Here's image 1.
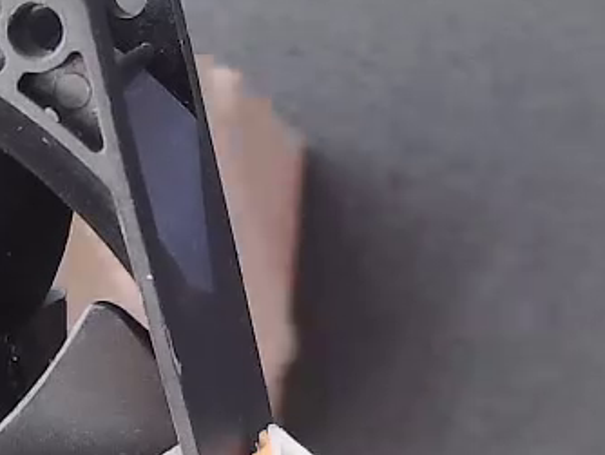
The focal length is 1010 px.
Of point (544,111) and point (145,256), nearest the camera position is point (145,256).
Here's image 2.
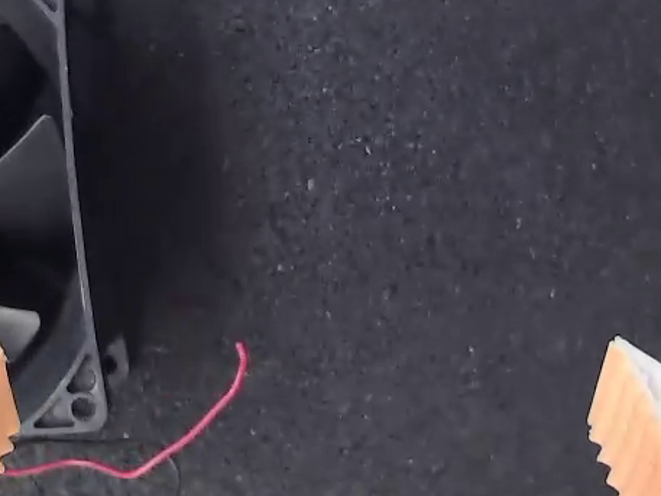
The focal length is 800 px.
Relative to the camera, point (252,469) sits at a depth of 18 cm.
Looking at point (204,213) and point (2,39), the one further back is point (204,213).
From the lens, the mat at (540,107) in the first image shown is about 36 cm away.
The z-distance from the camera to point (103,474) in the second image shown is 17 cm.
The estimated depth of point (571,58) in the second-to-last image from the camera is 36 cm.
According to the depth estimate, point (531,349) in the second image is 18 cm from the camera.
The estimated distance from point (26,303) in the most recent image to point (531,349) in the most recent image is 11 cm.
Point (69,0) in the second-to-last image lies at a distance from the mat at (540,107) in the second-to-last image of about 28 cm.
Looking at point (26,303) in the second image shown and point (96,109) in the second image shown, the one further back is point (96,109) in the second image shown.
